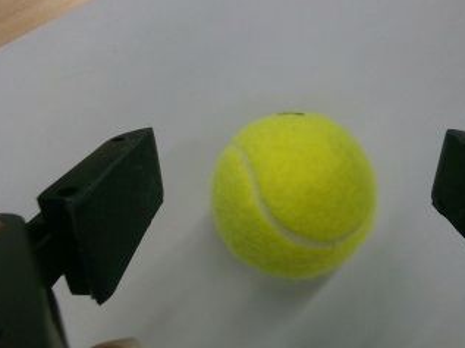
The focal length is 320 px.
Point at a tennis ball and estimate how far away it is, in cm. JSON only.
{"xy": [295, 194], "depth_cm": 10.1}
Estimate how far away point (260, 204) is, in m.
0.103
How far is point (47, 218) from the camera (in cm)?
6.3
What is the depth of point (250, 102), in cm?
17.7
